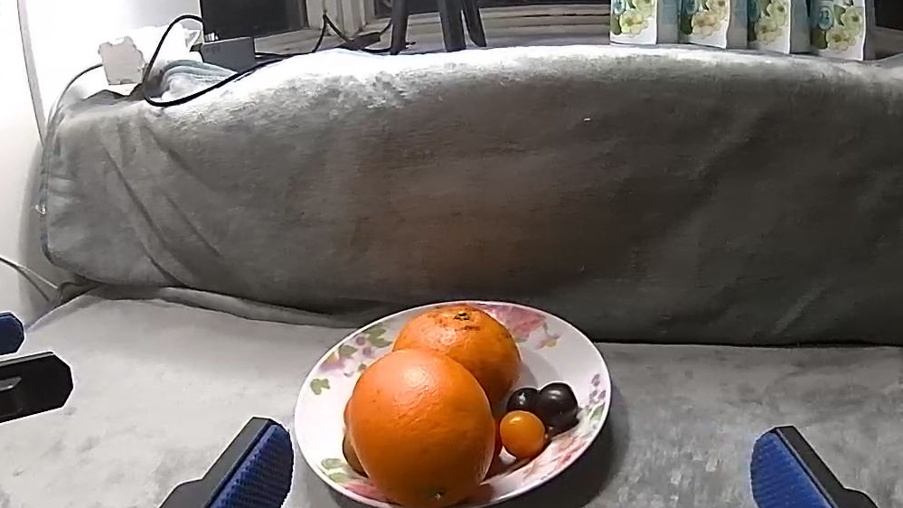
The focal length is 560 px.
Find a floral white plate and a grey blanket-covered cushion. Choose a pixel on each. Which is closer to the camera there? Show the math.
Floral white plate: at (587, 410), depth ≈ 29.2 cm
Grey blanket-covered cushion: at (514, 177), depth ≈ 34.4 cm
Compare the depths: 29.2 < 34.4
Closer: floral white plate
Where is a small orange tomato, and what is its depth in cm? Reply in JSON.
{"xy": [520, 433], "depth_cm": 27.4}
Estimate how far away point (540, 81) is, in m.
0.320
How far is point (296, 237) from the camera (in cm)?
39.2
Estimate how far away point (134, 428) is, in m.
0.316
